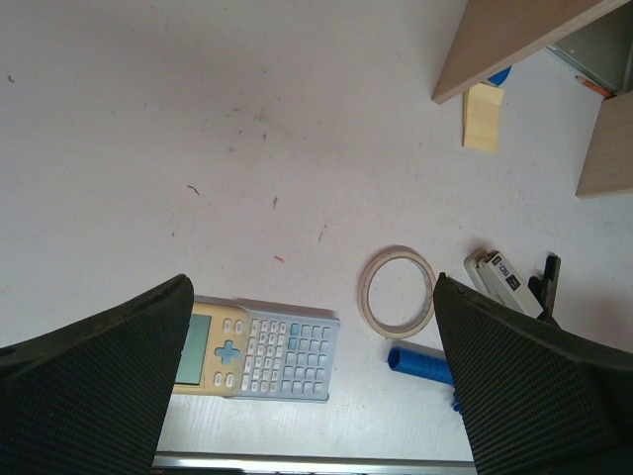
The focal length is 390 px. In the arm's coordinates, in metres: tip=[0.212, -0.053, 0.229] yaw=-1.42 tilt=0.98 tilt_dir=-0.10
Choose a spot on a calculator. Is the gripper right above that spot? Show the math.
Calculator: at (247, 353)
Spot straight below the gripper: (228, 269)
Gap right in the picture ~ 0.016 m
Gap up in the picture ~ -0.074 m
Picture right, in the arm's axes = (cos(yaw), sin(yaw)) = (cos(-1.42), sin(-1.42)) = (0.150, -0.989)
Picture up, in the arm's axes = (-sin(yaw), cos(yaw)) = (0.989, 0.150)
Move = gap right * picture right + gap up * picture up = 0.016 * (0.150, -0.989) + (-0.074) * (0.989, 0.150) = (-0.071, -0.027) m
New position = tip + move = (0.212, -0.053) + (-0.071, -0.027) = (0.141, -0.080) m
Length of the move = sqrt((-0.071)**2 + (-0.027)**2) = 0.076 m
Lined up (within 0.02 m)? 0.076 >= 0.02, so no
